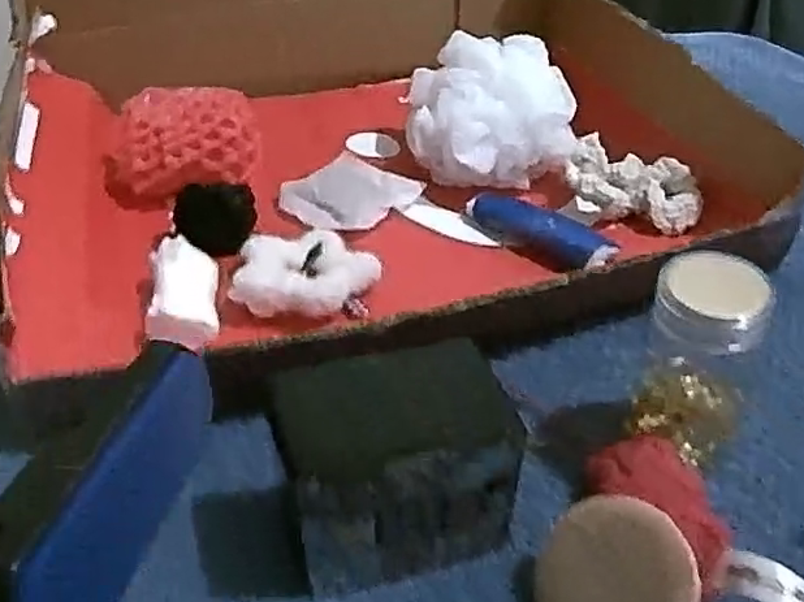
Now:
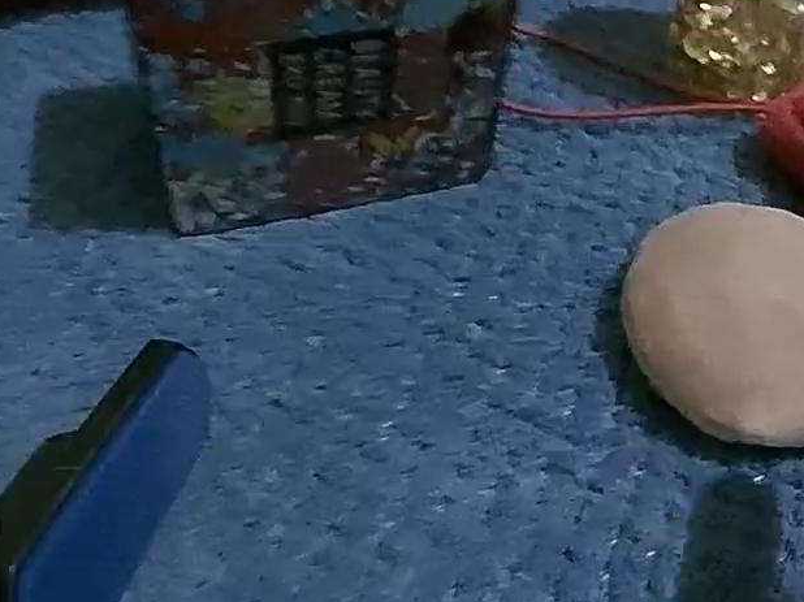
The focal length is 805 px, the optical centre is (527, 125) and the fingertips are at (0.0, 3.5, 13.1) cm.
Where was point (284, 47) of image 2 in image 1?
[383, 510]
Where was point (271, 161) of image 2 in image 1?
[373, 559]
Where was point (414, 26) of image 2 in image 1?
[460, 489]
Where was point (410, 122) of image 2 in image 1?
[457, 531]
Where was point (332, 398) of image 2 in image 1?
out of view
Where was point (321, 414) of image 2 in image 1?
out of view
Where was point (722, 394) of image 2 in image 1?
out of view
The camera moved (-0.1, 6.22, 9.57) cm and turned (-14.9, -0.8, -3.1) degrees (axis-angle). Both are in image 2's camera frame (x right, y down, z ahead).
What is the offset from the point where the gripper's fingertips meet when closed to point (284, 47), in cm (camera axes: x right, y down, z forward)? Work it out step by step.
In image 1: (383, 510)
Lens distortion: too large to triangulate
Estimated depth ≈ 12.9 cm
Right of the camera = (x − centre x) × depth ÷ focal length = (284 − 527) × 12.9 ÷ 805 = -3.9 cm
Down from the camera = (y − centre y) × depth ÷ focal length = (47 − 125) × 12.9 ÷ 805 = -1.2 cm
Offset = (right, down, depth) − fingertips = (-3.9, -1.2, 12.9) − (0.0, 3.5, 13.1) = (-3.9, -4.7, -0.2) cm
Between the fingers? no
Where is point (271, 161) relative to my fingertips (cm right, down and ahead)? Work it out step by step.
In image 1: (373, 559)
Lens distortion: too large to triangulate
Estimated depth ≈ 14.4 cm
Right of the camera ≈ -4.8 cm
Down from the camera ≈ 0.7 cm
Offset = (right, down, depth) − fingertips = (-4.8, 0.7, 14.4) − (0.0, 3.5, 13.1) = (-4.8, -2.8, 1.3) cm
Between the fingers? no
